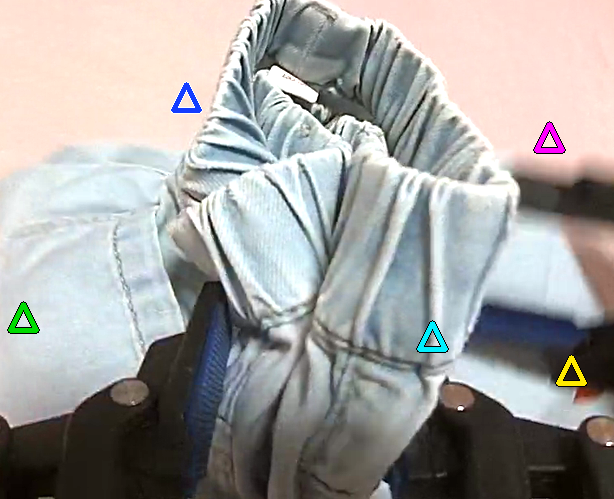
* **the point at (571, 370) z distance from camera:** 17.8 cm.
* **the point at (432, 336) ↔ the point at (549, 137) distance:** 32.0 cm.
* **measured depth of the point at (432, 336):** 7.9 cm.
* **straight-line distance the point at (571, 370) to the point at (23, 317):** 21.8 cm.
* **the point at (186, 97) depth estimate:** 27.9 cm.
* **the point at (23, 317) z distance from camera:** 17.5 cm.
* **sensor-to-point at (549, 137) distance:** 33.8 cm.
